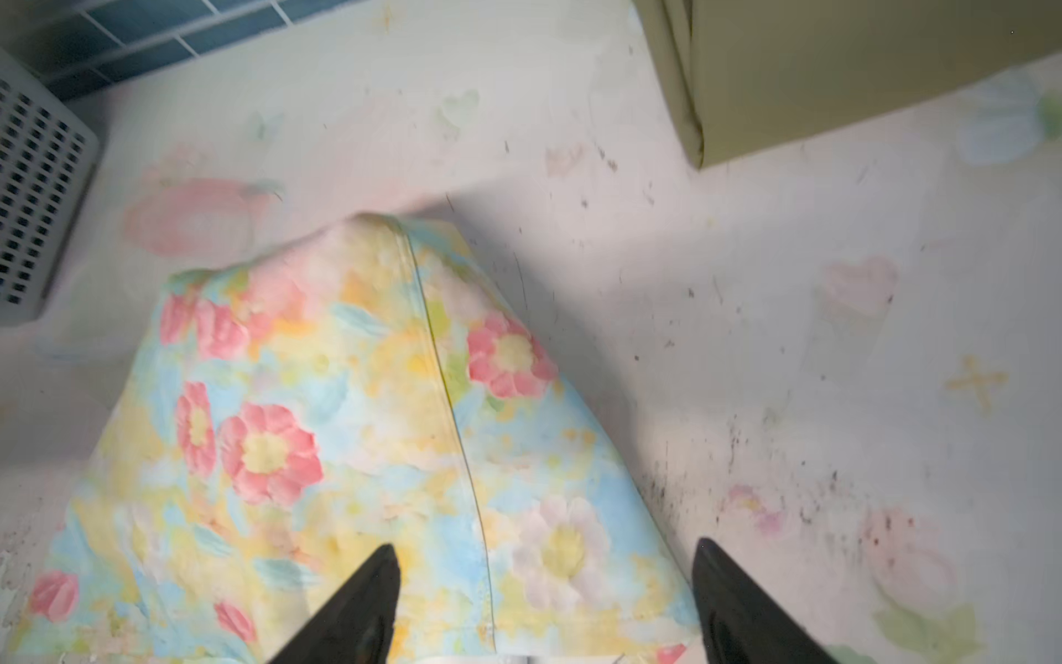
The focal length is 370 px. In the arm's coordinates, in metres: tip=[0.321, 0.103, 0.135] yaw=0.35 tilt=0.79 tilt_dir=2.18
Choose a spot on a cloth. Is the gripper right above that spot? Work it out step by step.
Cloth: pixel (344, 409)
Spot straight below the gripper: (581, 516)
Offset right in the picture ≈ -0.105 m
Offset up in the picture ≈ 0.045 m
Picture right, in the arm's axes = (cos(yaw), sin(yaw)) = (cos(0.35), sin(0.35)) = (0.939, 0.343)
Picture up, in the arm's axes = (-sin(yaw), cos(yaw)) = (-0.343, 0.939)
Move = offset right × picture right + offset up × picture up = -0.105 × (0.939, 0.343) + 0.045 × (-0.343, 0.939) = (-0.114, 0.006) m
Target = tip + move = (0.321, 0.103) + (-0.114, 0.006) = (0.207, 0.109) m
Length of the move = √((-0.114)² + 0.006²) = 0.114 m
Lined up (within 0.02 m)? 0.114 ≥ 0.02, so no
